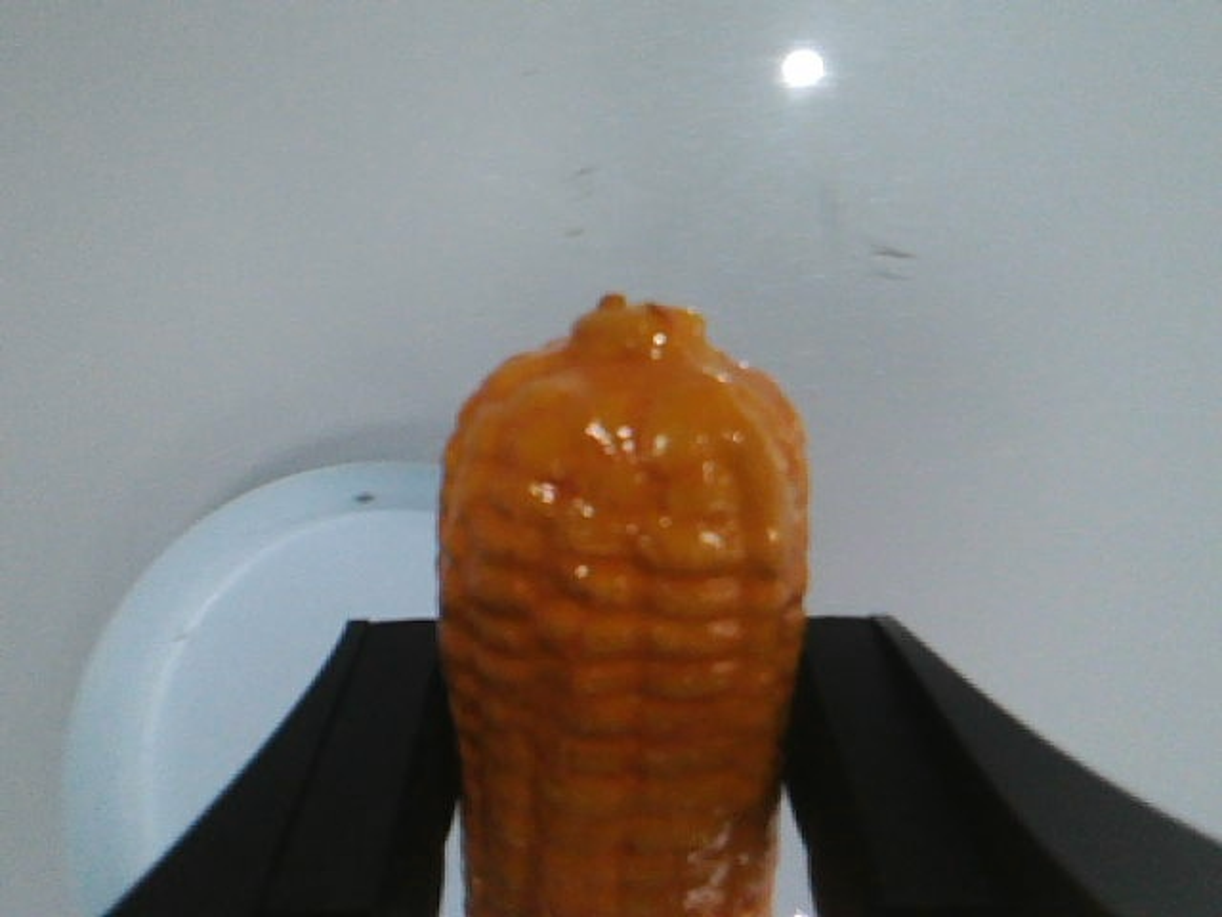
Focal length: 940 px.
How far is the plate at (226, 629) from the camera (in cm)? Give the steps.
True size ≈ 14.3 cm
Edge pixels: (65, 792), (430, 467)
Size in pixels = sqrt((430 - 65)^2 + (792 - 467)^2) = 489 px
Distance from the camera = focal length * true size / size in pixels = 940 * 14.3 / 489 = 27.5 cm
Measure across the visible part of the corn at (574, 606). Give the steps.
True size ≈ 4.0 cm
Edge pixels: (442, 606), (800, 606)
Size in pixels = 800 - 442 = 358 px
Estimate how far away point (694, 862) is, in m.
0.10
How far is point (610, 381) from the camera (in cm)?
9.8
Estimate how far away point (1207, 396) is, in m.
0.25
